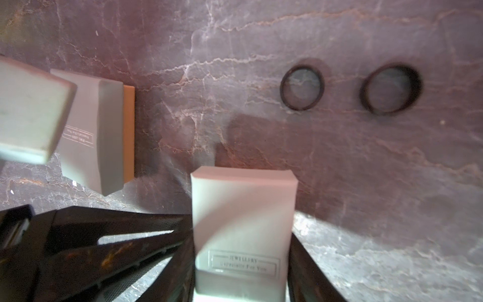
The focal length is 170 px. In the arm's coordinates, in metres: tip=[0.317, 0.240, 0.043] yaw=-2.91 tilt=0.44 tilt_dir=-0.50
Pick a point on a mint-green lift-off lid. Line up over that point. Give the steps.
Mint-green lift-off lid: at (242, 209)
Going straight down, the gripper lands at: (239, 244)
Error right in the picture ≈ 0.005 m
Error up in the picture ≈ 0.026 m
Picture right, in the arm's axes = (cos(yaw), sin(yaw)) = (cos(-2.91), sin(-2.91)) = (-0.973, -0.230)
Picture up, in the arm's axes = (-sin(yaw), cos(yaw)) = (0.230, -0.973)
Move = error right · picture right + error up · picture up = 0.005 · (-0.973, -0.230) + 0.026 · (0.230, -0.973) = (0.001, -0.026) m
Target = tip + move = (0.317, 0.240) + (0.001, -0.026) = (0.318, 0.214) m
Distance to move = √(0.001² + (-0.026)²) = 0.026 m
Lined up to begin with (within 0.02 m)? 0.026 ≥ 0.02, so no
